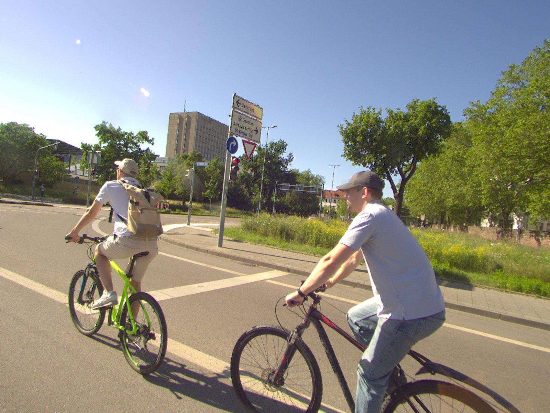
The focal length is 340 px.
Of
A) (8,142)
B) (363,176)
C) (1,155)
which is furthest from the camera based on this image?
(1,155)

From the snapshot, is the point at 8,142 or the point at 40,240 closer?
the point at 40,240

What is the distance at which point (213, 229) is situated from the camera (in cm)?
1818

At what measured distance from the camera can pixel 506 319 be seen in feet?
23.7

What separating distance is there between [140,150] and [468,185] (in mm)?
46370

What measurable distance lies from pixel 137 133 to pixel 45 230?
4644 centimetres

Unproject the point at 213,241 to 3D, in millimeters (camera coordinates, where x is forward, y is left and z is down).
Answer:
(13731, 2512, 1362)

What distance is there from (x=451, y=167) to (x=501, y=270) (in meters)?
33.1

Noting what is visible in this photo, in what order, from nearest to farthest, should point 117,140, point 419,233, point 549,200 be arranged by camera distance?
point 419,233 → point 549,200 → point 117,140

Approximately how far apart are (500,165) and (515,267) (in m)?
30.4

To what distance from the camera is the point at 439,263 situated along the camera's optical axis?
1.91 m

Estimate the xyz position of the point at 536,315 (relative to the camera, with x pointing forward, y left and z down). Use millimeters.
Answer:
(7505, -5586, 2254)

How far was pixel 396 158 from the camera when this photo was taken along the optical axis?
2537 cm

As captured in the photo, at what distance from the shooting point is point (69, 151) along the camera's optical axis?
71016mm

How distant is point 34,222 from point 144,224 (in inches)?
526

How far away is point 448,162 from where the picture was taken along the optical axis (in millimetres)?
39415

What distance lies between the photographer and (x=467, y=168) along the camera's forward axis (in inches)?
1561

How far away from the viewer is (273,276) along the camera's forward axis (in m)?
8.68

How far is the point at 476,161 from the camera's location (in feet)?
113

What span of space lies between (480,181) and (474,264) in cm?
2908

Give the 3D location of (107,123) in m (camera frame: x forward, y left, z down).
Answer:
(50.16, 25.34, -11.96)

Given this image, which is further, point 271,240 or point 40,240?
point 271,240
